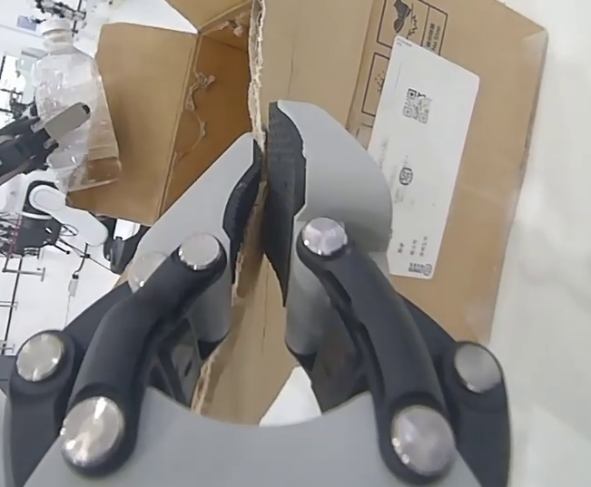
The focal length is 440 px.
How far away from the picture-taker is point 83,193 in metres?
0.48

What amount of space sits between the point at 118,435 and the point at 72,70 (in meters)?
0.46

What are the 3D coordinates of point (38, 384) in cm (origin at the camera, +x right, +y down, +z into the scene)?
(-4.0, 2.2, 7.0)

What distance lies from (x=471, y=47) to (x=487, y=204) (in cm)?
10.2

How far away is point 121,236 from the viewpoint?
7.836 feet

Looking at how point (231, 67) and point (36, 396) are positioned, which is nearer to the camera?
point (36, 396)

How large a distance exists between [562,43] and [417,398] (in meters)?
0.31

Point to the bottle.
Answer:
(68, 96)

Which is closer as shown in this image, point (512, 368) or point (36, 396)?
point (36, 396)

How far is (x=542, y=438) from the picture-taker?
298mm

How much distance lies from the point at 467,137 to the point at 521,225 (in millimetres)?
89

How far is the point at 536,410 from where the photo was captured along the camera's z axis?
30.1 cm

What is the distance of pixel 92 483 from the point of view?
62 millimetres

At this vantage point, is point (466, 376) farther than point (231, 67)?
No

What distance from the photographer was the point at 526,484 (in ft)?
1.00

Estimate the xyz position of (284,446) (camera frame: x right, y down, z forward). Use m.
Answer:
(-0.002, 0.027, 0.066)

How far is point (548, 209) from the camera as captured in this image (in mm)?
291

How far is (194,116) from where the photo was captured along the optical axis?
45.8 centimetres
